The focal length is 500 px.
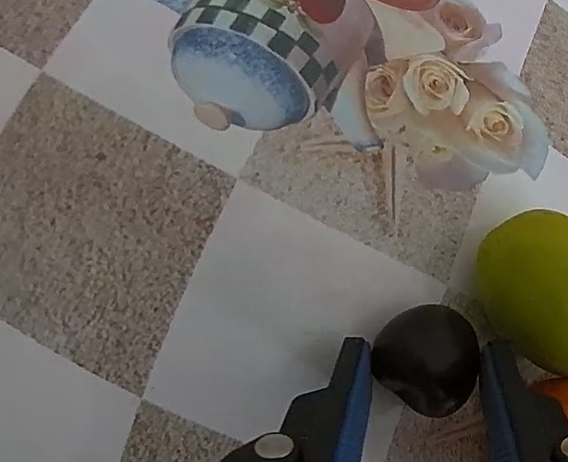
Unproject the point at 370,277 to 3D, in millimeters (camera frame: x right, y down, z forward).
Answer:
(23, 13, 134)

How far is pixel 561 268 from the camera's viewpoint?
4.35 inches

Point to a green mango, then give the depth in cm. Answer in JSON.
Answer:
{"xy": [554, 291], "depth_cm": 11.1}

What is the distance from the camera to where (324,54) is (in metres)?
0.140

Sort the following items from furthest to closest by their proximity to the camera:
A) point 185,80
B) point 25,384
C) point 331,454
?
point 185,80 > point 25,384 > point 331,454

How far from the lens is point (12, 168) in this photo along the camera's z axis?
0.393ft

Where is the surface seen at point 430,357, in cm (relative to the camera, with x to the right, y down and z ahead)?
(3.4, 3.0, 11.2)

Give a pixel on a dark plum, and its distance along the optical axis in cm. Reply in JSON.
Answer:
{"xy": [424, 385], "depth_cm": 11.3}

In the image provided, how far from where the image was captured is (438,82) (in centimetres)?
14.6

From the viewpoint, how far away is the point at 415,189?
0.140 m

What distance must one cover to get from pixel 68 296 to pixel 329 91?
9.0cm

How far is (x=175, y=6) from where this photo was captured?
0.441 feet

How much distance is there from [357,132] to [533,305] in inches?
2.68

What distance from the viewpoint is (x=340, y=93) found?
14.0 cm

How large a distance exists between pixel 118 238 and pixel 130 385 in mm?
36

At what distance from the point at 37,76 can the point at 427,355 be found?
0.127 meters

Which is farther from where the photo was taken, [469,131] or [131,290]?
[469,131]

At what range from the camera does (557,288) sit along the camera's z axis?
0.110 metres

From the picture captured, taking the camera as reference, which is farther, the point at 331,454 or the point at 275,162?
the point at 275,162
